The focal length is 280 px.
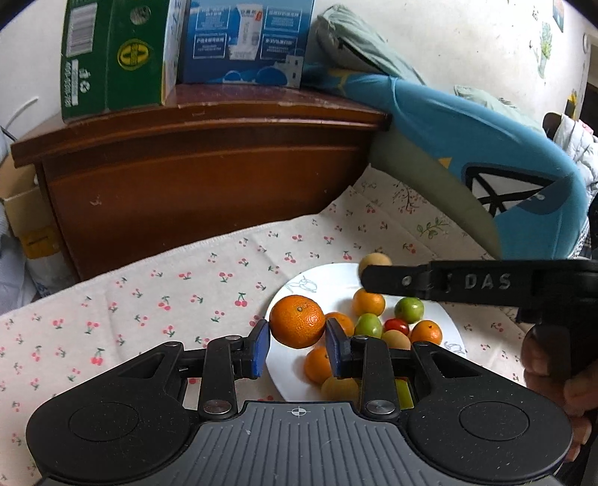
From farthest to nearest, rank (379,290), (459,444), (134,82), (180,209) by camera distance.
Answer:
(180,209), (134,82), (379,290), (459,444)

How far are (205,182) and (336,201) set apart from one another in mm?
189

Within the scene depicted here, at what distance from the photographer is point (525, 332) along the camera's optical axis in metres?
0.25

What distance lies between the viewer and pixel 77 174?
0.22m

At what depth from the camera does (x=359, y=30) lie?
1.157ft

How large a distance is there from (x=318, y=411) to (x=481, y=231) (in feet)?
0.99

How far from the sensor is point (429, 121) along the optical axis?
303 mm

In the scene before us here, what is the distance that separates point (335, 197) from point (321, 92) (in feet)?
0.67

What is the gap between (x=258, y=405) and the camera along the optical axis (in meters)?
0.06

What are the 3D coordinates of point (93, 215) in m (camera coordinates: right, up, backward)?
(-0.244, 0.051, -0.262)

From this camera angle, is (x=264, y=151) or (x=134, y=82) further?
(x=264, y=151)

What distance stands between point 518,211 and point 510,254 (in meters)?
0.05

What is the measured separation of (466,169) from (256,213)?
0.926 ft

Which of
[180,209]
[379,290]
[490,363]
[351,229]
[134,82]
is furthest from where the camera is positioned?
[351,229]

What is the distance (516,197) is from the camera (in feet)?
0.75

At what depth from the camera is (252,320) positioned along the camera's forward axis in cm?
25.7

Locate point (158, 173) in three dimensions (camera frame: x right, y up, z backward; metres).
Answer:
(-0.160, 0.096, -0.277)

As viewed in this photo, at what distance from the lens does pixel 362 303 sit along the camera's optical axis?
0.852 ft

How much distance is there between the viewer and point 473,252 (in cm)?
28.4

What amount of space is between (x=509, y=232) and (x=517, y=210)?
0.03 m

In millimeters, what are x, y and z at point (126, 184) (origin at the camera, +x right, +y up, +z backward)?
(-195, 83, -264)

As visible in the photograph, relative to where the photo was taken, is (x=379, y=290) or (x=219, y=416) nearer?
(x=219, y=416)

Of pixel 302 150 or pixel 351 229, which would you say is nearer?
pixel 302 150
